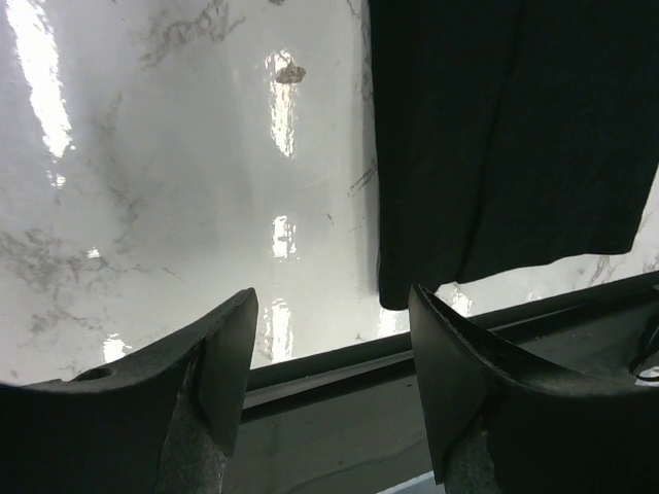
Question: If the end effector travels 0.04 m straight along where it's pointed, does it stop short of the black cloth at (x=518, y=105)?
Answer: Yes.

Question: Which way is the black cloth at (x=518, y=105), left or right of the gripper jaws?
Answer: right

